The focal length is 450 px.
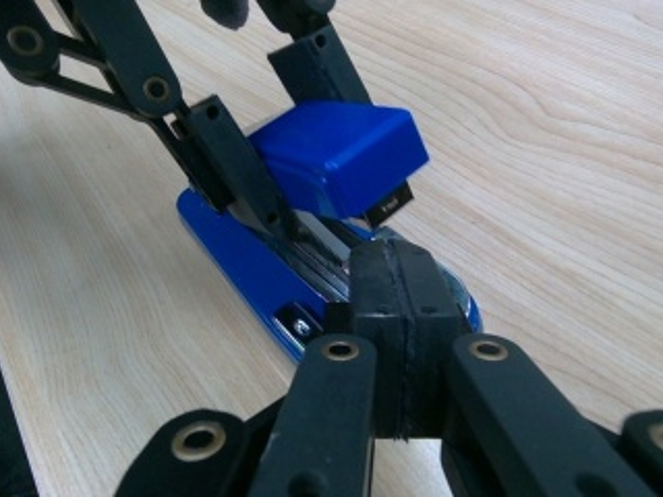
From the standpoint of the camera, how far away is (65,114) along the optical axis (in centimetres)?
28.1

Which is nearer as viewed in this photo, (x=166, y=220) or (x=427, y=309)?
(x=427, y=309)

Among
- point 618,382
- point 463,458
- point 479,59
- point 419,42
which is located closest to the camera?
point 463,458

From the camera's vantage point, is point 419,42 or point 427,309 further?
point 419,42

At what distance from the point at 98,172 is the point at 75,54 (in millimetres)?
163

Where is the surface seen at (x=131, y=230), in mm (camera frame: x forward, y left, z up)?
(207, 90, 8)

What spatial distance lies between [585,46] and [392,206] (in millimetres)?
221

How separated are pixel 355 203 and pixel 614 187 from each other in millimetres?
144

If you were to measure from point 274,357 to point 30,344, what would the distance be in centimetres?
9.9

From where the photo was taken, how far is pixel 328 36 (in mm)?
109

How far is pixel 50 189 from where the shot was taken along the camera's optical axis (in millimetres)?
236

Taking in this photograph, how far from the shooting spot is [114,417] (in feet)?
0.50

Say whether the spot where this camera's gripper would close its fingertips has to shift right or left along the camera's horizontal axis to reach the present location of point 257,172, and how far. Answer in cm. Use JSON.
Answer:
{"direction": "left", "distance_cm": 3.0}

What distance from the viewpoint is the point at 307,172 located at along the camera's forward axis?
3.50 inches

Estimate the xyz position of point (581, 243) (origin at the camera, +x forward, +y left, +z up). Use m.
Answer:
(0.164, -0.093, 0.002)

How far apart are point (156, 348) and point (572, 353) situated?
0.14 meters

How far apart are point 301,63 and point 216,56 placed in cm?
21.1

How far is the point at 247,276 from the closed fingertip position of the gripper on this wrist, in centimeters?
6.9

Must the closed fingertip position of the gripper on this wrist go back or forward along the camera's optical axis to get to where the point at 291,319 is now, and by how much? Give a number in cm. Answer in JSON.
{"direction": "forward", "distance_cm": 3.8}

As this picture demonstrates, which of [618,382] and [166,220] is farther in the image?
[166,220]

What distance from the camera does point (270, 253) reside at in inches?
6.44

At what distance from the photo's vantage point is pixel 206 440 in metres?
0.06

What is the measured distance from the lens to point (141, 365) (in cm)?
16.2

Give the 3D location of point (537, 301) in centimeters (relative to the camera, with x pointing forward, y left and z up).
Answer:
(15.3, -7.1, -1.8)

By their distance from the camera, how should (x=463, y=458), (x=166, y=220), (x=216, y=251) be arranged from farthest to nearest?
(x=166, y=220)
(x=216, y=251)
(x=463, y=458)

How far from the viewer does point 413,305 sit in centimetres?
6.6

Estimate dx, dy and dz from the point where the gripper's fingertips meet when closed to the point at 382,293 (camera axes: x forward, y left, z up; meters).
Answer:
(-0.041, 0.005, -0.001)
